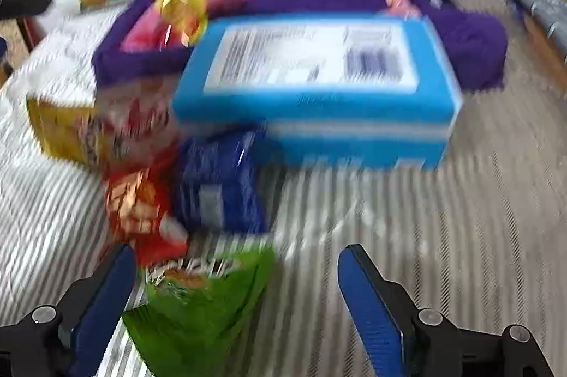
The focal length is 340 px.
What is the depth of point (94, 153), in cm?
22.8
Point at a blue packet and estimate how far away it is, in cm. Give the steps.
Location: (214, 194)
Edge pixels: (217, 135), (222, 230)
Apparent size = sqrt((222 - 217)^2 + (230 - 135)^2) = 95 px
Actual size: about 5.4 cm
Depth = focal length * actual size / apparent size = 340 * 5.4 / 95 = 19.3 cm
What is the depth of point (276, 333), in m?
0.149
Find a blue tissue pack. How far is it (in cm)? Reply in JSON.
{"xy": [341, 88], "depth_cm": 16.2}
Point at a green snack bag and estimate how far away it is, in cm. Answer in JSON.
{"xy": [198, 304], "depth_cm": 12.9}
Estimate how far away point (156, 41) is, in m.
0.287
